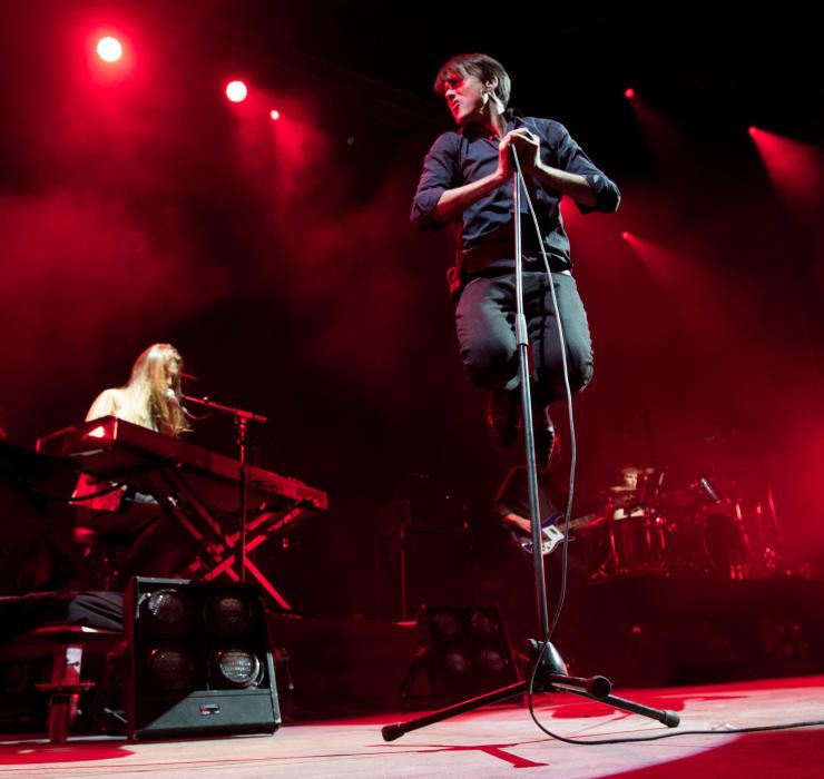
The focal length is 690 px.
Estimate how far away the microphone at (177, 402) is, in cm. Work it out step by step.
Opposite edges: (165, 391), (195, 418)
Real size across the view: about 24.9 cm
Size in the image = sqrt((195 - 165)^2 + (418 - 391)^2) = 40 px
Distance = focal length * real size / size in the image = 690 * 24.9 / 40 = 429.5 cm
